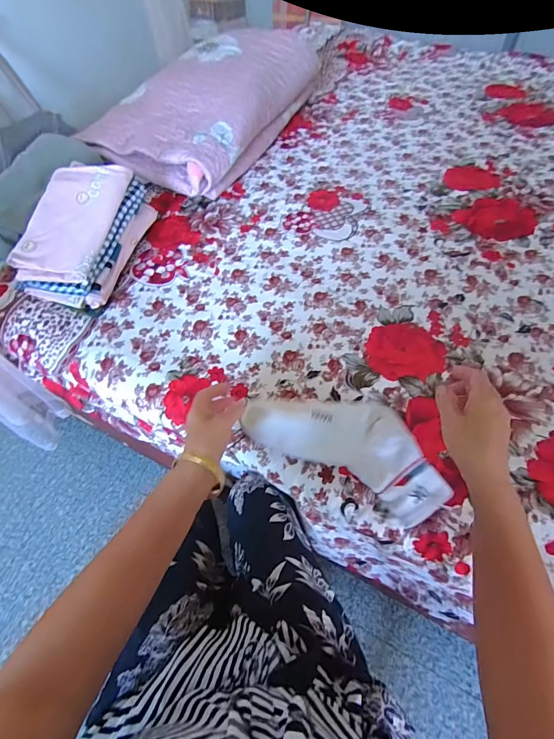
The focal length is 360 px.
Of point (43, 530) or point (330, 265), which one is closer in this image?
point (330, 265)

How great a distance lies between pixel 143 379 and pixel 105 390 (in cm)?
7.2

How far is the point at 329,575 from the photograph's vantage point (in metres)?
0.831

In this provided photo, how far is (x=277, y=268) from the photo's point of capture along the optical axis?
0.718m

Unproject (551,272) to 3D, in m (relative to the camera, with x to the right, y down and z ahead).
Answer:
(0.534, -0.189, 0.697)

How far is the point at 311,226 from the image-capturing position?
0.793 metres

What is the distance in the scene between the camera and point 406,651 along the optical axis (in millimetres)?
759

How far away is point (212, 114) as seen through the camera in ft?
2.835

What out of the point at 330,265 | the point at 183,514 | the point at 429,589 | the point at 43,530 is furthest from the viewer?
the point at 43,530

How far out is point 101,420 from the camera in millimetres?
710

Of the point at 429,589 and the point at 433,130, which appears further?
the point at 433,130

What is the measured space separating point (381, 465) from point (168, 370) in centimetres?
35.7

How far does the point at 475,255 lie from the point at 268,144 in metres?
0.632

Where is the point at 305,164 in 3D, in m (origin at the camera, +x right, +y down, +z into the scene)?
(0.075, -0.540, 0.944)

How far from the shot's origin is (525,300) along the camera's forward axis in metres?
0.660

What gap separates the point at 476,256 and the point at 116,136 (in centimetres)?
84.8

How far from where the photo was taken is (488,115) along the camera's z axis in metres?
1.085

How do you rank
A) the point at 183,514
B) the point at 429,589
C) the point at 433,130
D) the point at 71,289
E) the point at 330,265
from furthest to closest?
1. the point at 433,130
2. the point at 330,265
3. the point at 71,289
4. the point at 429,589
5. the point at 183,514

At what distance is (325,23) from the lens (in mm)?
1571

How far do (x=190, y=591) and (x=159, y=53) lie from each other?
1.407 meters

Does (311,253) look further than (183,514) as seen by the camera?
Yes

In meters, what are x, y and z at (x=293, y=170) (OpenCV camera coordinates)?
(0.042, -0.516, 0.929)

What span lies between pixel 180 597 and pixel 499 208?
3.211 feet
